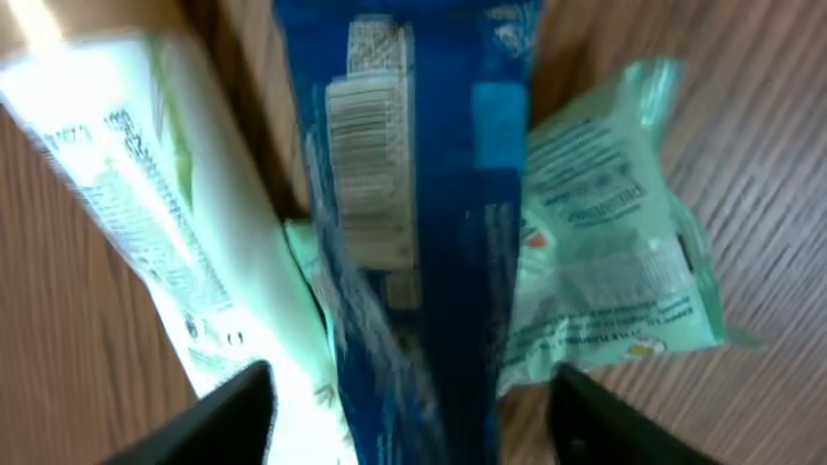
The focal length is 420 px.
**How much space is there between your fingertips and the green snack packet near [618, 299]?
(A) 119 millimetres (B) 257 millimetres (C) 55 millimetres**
(C) 55 millimetres

